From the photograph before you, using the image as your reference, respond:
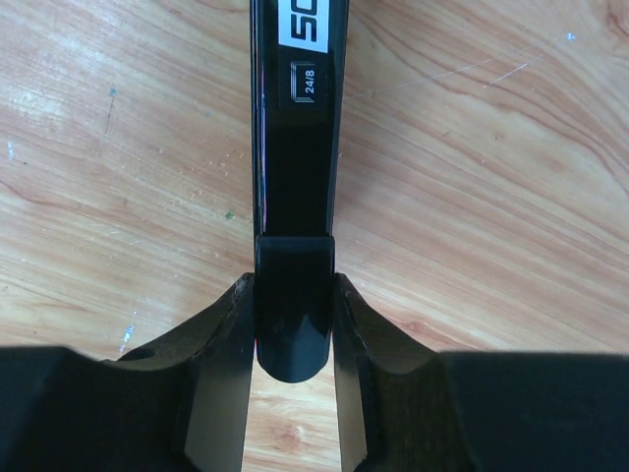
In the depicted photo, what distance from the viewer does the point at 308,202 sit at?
0.127 meters

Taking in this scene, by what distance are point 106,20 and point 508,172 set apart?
168 mm

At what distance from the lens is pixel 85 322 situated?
212mm

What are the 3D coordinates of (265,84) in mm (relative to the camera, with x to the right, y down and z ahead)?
(-14, -44, 113)

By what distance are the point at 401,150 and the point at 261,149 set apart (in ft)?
0.219

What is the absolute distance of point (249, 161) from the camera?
0.527ft

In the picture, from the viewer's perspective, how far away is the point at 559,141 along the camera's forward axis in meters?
0.159

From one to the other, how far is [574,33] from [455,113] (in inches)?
1.84

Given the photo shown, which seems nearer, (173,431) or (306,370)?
(173,431)

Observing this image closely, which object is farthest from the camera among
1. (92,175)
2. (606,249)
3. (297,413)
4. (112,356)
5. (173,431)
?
(297,413)

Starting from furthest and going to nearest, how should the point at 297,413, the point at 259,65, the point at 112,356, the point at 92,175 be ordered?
the point at 297,413
the point at 112,356
the point at 92,175
the point at 259,65

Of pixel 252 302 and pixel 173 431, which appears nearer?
pixel 173 431

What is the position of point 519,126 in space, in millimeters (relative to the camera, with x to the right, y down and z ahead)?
(85, -44, 155)

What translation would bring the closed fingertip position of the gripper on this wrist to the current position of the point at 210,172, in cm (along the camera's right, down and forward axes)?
(-3.7, -4.5, 1.4)

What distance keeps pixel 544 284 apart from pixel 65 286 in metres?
0.255

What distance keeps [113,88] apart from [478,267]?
0.185 metres

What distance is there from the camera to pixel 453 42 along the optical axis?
5.38 inches

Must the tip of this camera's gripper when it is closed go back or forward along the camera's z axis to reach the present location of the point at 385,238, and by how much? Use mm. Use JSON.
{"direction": "forward", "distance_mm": 36}

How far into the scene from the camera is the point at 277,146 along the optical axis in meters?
0.119

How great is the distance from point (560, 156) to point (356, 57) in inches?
3.91

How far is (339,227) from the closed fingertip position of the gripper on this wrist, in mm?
43

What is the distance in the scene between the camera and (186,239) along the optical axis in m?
0.182

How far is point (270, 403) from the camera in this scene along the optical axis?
26.2 centimetres

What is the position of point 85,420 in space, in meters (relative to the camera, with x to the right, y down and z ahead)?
(-0.025, 0.020, 0.041)

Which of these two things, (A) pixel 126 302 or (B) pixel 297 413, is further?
(B) pixel 297 413

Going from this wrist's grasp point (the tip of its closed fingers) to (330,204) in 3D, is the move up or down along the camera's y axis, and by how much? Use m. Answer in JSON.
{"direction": "up", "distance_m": 0.029}

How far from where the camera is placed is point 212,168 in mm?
162
